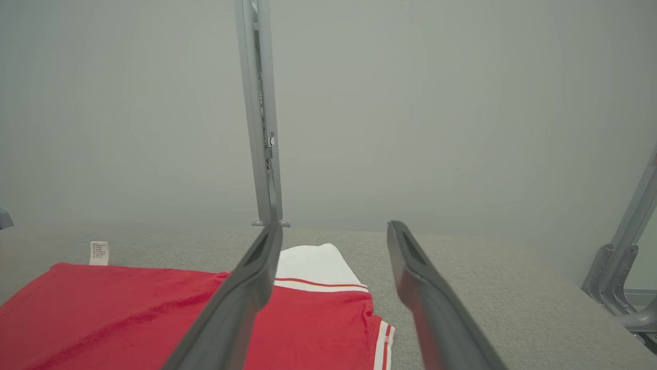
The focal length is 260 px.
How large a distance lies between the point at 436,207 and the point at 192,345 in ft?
2.435

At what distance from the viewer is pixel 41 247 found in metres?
0.450

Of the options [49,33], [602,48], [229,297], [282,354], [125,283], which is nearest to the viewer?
[229,297]

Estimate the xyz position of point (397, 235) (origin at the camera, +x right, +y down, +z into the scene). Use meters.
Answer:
(0.025, 0.019, 0.096)

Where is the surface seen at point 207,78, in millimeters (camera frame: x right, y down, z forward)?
(-311, -273, 665)

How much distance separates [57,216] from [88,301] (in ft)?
2.816

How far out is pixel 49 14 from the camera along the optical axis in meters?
0.640

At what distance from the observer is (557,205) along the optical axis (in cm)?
67.2

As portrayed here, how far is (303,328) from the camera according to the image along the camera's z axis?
0.267 metres

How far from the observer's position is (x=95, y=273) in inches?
13.93

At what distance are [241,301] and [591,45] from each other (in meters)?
0.842

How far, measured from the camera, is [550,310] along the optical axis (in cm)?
30.0

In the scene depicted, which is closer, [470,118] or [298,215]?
[470,118]

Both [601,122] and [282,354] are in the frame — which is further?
[601,122]

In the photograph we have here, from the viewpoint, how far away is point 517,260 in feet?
1.308

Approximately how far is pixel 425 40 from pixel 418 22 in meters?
0.043

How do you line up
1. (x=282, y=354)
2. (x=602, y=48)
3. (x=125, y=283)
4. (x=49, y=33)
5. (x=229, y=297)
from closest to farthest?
(x=229, y=297) < (x=282, y=354) < (x=125, y=283) < (x=602, y=48) < (x=49, y=33)

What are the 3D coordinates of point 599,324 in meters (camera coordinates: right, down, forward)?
(0.313, 0.160, 0.280)

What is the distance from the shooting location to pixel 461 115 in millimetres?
635

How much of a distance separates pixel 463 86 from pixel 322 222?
51.5 cm

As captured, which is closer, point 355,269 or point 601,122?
point 355,269

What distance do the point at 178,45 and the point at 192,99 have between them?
0.132 metres

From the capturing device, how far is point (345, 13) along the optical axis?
0.596 m
